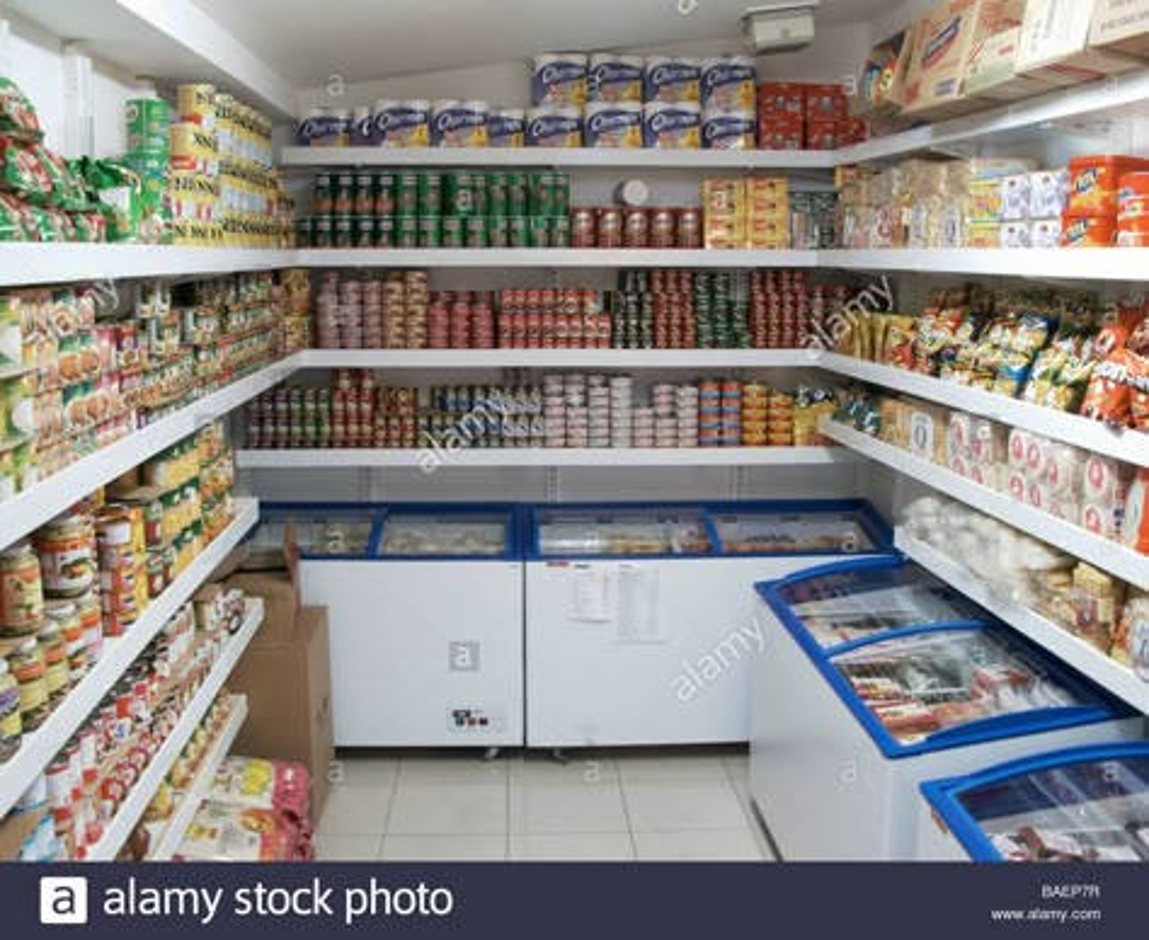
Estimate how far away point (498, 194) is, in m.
4.89
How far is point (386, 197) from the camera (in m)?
4.86
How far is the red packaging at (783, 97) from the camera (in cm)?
501.6
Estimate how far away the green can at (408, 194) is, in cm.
486.3
